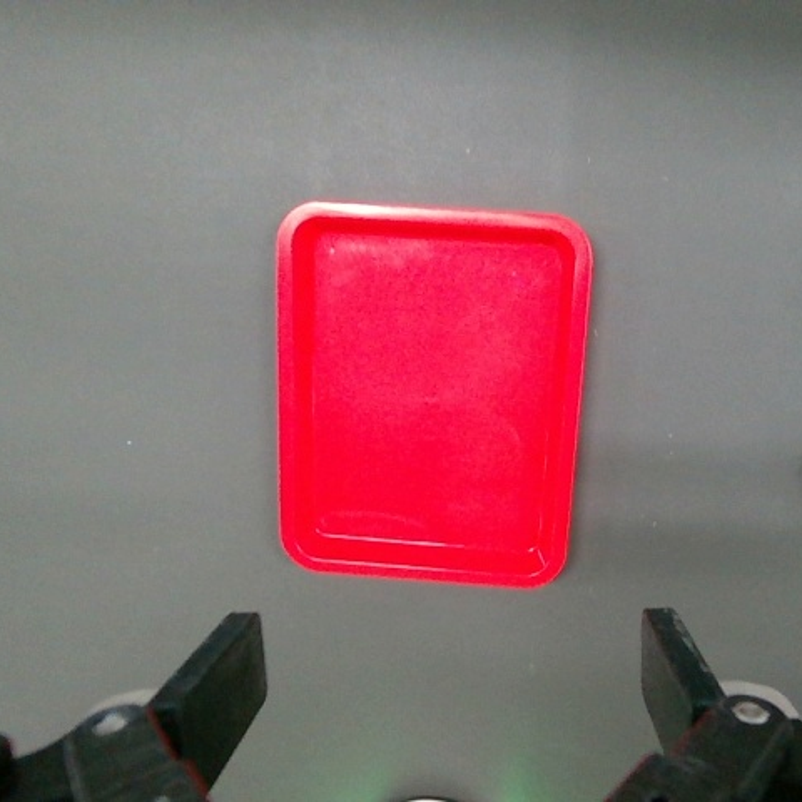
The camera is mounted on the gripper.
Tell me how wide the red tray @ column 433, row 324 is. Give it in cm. 26.5
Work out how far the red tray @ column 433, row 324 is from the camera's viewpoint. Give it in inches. 22.6
